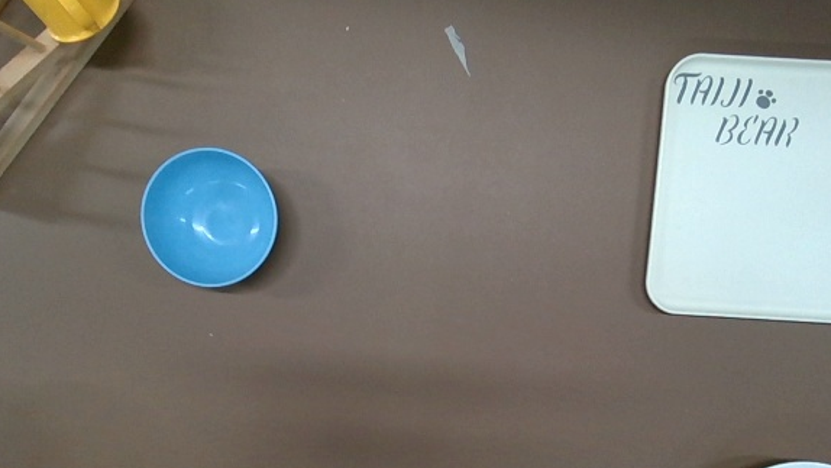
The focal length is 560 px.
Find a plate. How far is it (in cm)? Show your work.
Position in the image: (757, 235)
Edge pixels: (754, 317), (768, 58)
Apparent span = √((768 - 754)² + (317 - 58)²) = 259 px
Real span ≈ 26.5 cm
Distance from the camera = focal length × real span / apparent span = 560 × 26.5 / 259 = 57.3 cm
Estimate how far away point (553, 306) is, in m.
0.598
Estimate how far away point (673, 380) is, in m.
0.603
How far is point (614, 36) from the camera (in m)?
0.569
